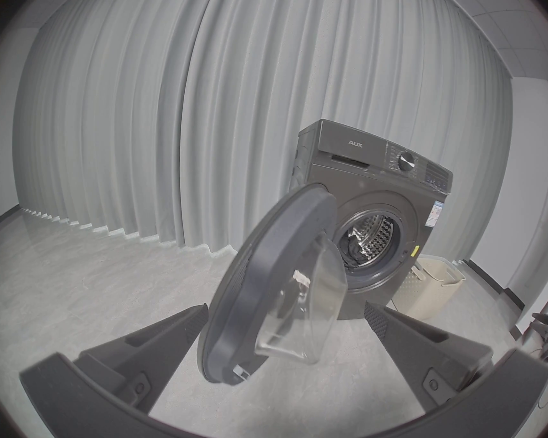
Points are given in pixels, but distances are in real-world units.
What distance separates pixel x=382, y=235 from pixel x=165, y=110? Tell me briefly.
=> I'd say 132.5 cm.
With pixel x=305, y=234 as zero, what's the depth of pixel x=382, y=235? Tell me briefly.
=> About 45.6 cm further away.
What's the distance to pixel x=412, y=221 from the camera position? Tell me briefly.
=> Pixel x=412, y=221 sits about 51.6 cm away.
What's the distance to pixel x=282, y=79 from the camera position? Tell me briefly.
=> That's 74.7 cm.
Out of pixel x=378, y=249 and pixel x=399, y=248, which is closer in? Tell me briefly.
=> Closer: pixel x=399, y=248
How far is pixel x=282, y=79 away from pixel x=305, y=234? Tell me briefly.
=> About 94.7 cm, straight-line.
